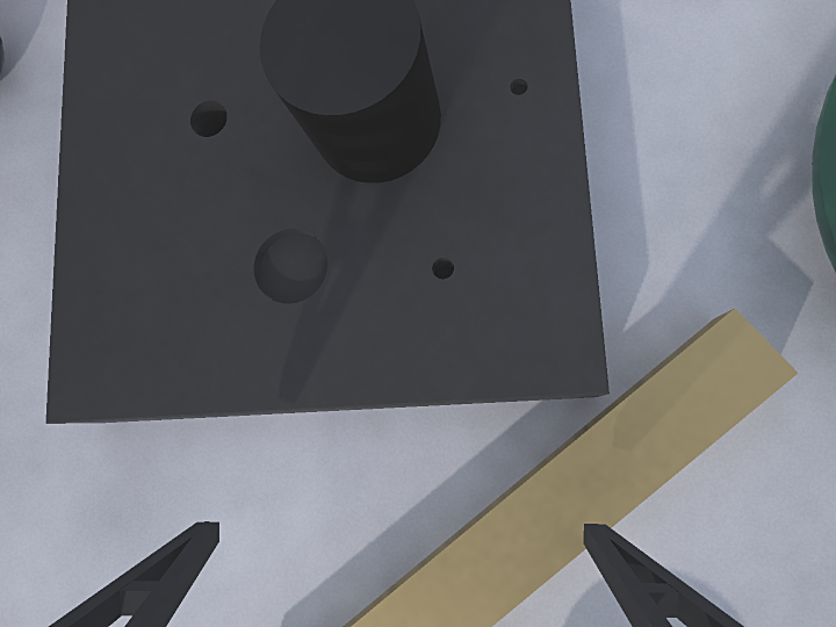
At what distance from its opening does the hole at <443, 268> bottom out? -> roughly 1 centimeter
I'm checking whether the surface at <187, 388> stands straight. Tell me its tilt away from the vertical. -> roughly 90°
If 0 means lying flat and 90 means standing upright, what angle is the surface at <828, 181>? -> roughly 0°
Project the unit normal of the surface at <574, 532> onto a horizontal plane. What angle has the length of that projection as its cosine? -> roughly 90°
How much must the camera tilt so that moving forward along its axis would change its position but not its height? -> roughly 77°
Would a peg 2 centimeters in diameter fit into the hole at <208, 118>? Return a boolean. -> false
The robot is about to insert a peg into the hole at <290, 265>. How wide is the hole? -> roughly 2 centimeters
